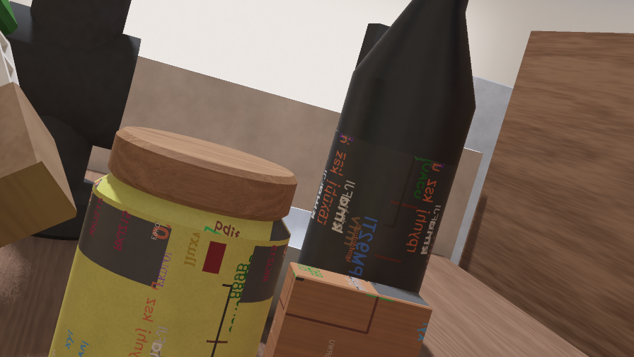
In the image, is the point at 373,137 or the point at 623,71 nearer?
the point at 373,137

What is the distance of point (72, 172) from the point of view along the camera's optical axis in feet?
2.307

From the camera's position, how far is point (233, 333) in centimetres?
27.4

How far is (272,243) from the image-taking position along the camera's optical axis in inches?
10.86

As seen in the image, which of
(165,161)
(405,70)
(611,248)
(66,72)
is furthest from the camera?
(611,248)

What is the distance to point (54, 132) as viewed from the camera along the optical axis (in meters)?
0.684

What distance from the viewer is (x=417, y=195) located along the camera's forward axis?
49.2 centimetres

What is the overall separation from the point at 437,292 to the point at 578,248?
0.534 ft

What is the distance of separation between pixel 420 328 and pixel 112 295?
0.704ft

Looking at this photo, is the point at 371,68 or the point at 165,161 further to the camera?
the point at 371,68

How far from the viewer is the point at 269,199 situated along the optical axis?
27.3cm

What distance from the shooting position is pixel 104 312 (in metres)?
0.266

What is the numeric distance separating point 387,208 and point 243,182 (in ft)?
0.767

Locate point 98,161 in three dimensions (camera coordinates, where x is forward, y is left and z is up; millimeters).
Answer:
(1039, 261, 20)

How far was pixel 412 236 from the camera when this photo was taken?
0.497 m

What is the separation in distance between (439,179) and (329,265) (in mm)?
80

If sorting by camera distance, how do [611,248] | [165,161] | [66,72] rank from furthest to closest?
[611,248], [66,72], [165,161]

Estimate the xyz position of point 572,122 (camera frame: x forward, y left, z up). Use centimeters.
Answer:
(100.9, -29.6, 6.5)

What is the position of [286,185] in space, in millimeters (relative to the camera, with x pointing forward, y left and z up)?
(278, 10, -2)

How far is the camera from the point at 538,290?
3.252ft

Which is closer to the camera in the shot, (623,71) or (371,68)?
(371,68)

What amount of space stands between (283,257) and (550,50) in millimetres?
886

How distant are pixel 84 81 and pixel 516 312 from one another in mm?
512
